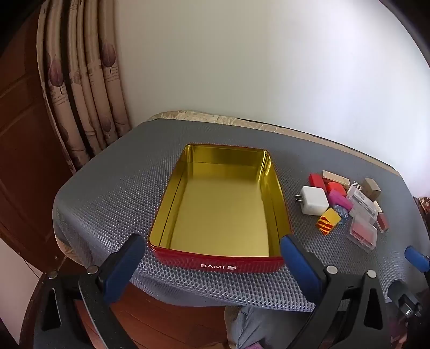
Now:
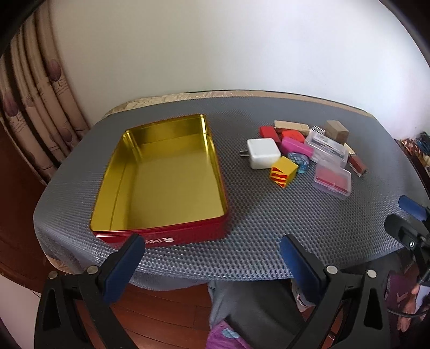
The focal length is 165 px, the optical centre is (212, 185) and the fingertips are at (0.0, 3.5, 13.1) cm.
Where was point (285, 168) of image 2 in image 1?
[332, 218]
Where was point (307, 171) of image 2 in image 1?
[344, 223]
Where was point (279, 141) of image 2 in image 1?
[326, 192]
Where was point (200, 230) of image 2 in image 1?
[260, 264]
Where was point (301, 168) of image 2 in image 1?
[341, 220]
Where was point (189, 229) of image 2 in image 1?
[251, 262]
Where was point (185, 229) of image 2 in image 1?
[247, 261]
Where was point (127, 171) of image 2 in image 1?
[180, 186]
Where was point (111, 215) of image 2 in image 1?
[162, 230]
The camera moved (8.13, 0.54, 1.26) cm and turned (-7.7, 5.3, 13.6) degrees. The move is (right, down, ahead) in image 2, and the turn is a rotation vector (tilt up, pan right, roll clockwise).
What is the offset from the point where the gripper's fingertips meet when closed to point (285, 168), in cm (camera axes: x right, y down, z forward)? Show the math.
In image 1: (332, 218)
Lens distortion: too large to triangulate
Estimated depth ≈ 24.6 cm
Right of the camera ≈ 11.7 cm
Down from the camera ≈ -2.8 cm
From the fingertips = (right, down, depth) - fingertips = (11.7, -2.8, 24.6) - (0.0, 3.5, 13.1) = (11.7, -6.3, 11.5) cm
Between the fingers? no
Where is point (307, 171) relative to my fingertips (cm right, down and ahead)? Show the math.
In image 1: (344, 223)
Lens distortion: too large to triangulate
Estimated depth ≈ 27.9 cm
Right of the camera ≈ 18.3 cm
Down from the camera ≈ -2.7 cm
From the fingertips = (right, down, depth) - fingertips = (18.3, -2.7, 27.9) - (0.0, 3.5, 13.1) = (18.3, -6.2, 14.8) cm
Between the fingers? no
